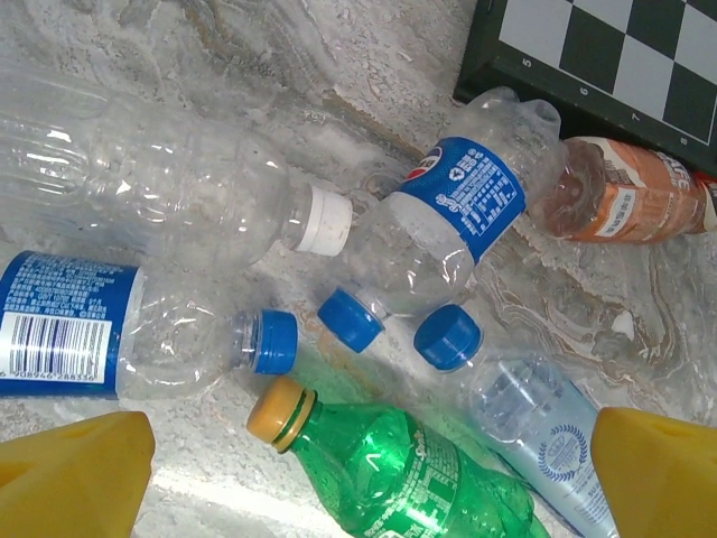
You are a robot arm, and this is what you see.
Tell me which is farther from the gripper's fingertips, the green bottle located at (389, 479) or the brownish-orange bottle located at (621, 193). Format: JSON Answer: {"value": "brownish-orange bottle"}
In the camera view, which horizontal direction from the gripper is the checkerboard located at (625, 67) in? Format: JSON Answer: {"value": "right"}
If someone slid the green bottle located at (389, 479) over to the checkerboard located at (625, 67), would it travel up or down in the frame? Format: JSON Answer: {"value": "up"}
